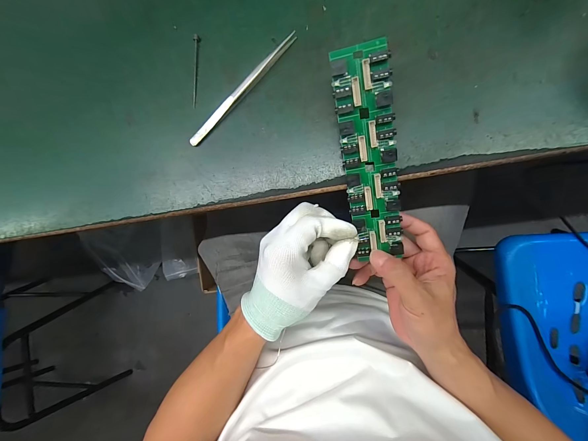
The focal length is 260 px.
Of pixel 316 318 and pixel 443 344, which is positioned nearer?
pixel 443 344

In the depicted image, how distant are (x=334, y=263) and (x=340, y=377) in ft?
0.479

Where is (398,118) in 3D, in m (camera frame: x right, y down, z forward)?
(0.091, -0.089, 0.228)

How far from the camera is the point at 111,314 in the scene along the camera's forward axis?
3.747 feet

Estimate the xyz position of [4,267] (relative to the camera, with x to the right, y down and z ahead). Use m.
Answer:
(-0.780, 0.126, 0.708)

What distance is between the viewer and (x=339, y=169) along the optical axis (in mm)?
236

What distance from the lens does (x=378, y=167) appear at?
0.741ft

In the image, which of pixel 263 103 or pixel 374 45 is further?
pixel 263 103

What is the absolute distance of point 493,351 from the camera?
0.553m

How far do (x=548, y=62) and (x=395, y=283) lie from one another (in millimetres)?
213

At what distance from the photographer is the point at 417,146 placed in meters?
0.225

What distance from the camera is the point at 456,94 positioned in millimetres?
219

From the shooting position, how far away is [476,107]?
21.6cm

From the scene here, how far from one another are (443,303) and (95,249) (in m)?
0.934

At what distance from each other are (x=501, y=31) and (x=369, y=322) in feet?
1.016

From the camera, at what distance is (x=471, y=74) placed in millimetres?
217

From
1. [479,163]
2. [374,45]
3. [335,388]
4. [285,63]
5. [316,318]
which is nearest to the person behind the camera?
[374,45]

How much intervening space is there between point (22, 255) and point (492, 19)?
5.159 feet

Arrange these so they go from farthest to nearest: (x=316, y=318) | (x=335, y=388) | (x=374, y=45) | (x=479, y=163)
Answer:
(x=316, y=318) → (x=335, y=388) → (x=479, y=163) → (x=374, y=45)

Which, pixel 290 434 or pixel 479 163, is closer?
pixel 479 163

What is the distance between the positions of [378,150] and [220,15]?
20.2 cm

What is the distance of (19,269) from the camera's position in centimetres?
107.5

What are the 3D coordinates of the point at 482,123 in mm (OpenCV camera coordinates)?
(155, -80, 216)
